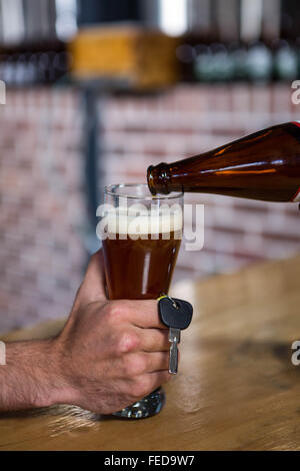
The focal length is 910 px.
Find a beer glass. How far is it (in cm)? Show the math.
Position in the image: (141, 255)
Edge pixels: (139, 184), (141, 417)
Size in the image = sqrt((141 - 139)^2 + (417 - 184)^2) = 233 px
True size ≈ 21.6 cm
Depth = focal length * true size / size in the image = 910 * 21.6 / 233 = 84.4 cm
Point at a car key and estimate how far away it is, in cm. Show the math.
Position in the image: (175, 324)
Edge pixels: (174, 298), (175, 374)
Size in the image = sqrt((175 - 174)^2 + (374 - 298)^2) = 76 px
True size ≈ 6.6 cm
Depth = focal length * true size / size in the image = 910 * 6.6 / 76 = 79.0 cm
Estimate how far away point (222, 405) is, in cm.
85.4
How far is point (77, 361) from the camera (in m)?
0.80
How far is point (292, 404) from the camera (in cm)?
86.0
